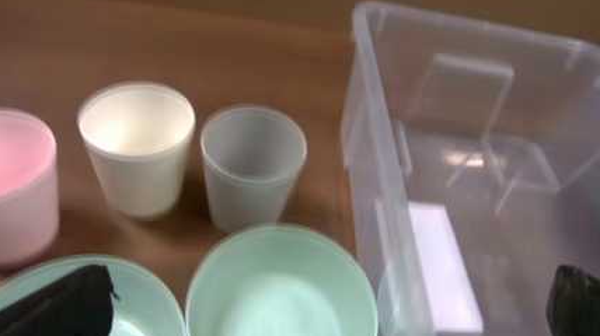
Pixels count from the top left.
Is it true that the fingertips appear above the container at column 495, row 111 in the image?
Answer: No.
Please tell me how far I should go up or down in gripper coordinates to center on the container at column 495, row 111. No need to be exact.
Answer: Down 5 inches.
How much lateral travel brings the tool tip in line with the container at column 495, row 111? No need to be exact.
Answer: Right 7 inches.
